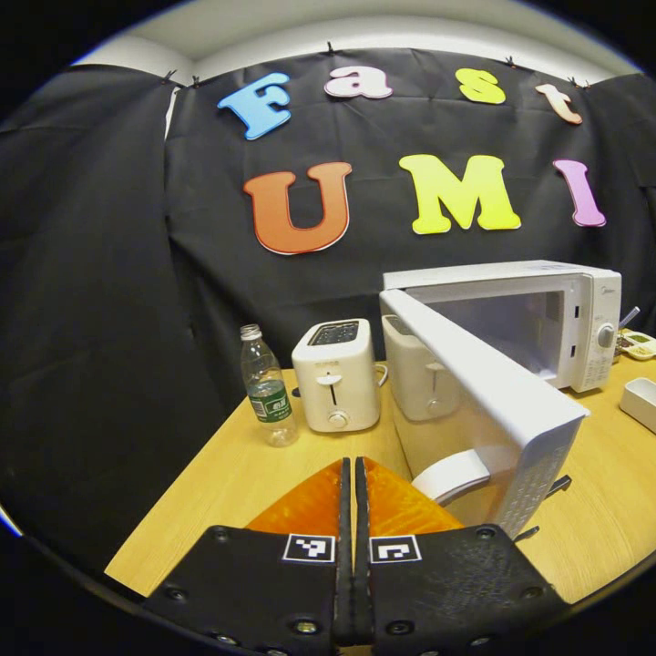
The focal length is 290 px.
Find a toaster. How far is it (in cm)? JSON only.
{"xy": [333, 363], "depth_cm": 39.8}
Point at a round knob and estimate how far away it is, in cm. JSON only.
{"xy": [605, 338], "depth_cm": 34.5}
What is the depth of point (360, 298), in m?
0.772
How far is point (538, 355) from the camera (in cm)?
47.6
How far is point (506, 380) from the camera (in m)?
0.116
